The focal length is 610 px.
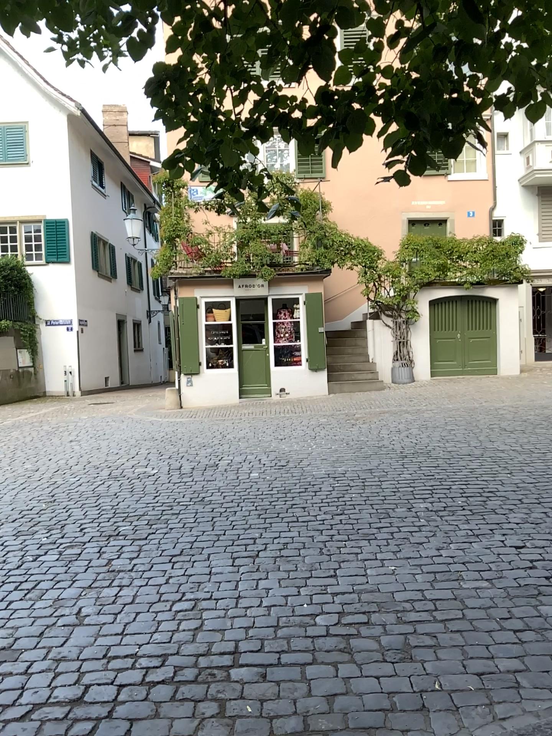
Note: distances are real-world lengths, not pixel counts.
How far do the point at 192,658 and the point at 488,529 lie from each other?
8.06 ft

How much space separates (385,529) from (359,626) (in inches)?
57.0

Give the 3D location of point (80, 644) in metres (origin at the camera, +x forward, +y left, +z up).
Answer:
(3.16, 1.01, -1.43)

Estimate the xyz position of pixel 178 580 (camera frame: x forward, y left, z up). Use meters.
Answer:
(3.90, 0.63, -1.37)

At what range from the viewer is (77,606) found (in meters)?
3.61

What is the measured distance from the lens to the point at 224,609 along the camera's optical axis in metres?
3.48

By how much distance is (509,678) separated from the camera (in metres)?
2.67

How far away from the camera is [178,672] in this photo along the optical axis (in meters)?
2.85

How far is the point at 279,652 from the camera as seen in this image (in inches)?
118

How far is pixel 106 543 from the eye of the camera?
4.68m

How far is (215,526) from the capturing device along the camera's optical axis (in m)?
4.93

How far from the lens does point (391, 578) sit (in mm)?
3785

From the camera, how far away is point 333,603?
11.5 feet

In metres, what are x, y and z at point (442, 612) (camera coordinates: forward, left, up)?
(3.31, -0.90, -1.33)
